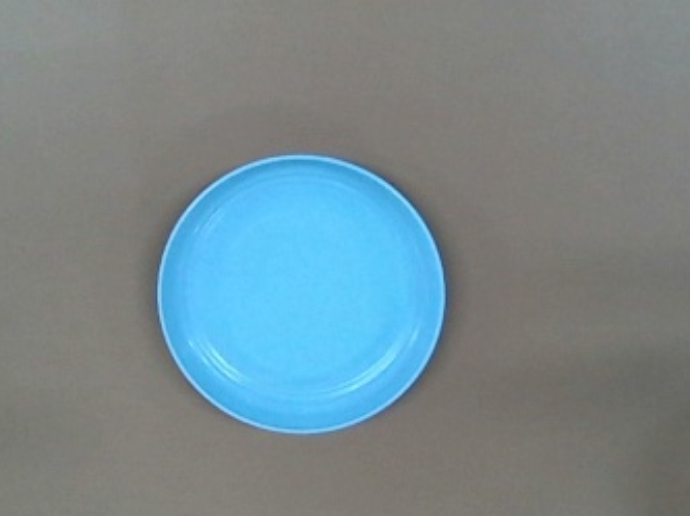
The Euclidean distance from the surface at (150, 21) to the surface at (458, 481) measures 0.40 m.
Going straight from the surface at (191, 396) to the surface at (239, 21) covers 0.27 m.
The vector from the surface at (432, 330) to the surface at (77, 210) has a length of 0.27 m.
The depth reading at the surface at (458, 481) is 0.61 m.
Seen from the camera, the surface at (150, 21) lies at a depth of 0.54 m.
